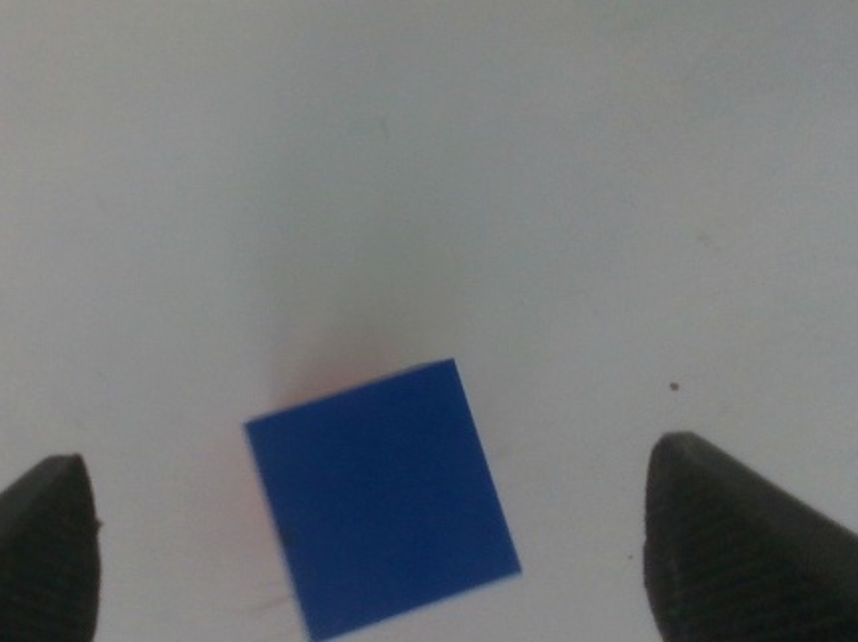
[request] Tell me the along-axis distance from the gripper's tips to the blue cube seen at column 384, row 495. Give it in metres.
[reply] Roughly 0.100 metres ahead of the tips.
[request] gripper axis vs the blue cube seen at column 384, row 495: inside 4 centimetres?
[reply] no
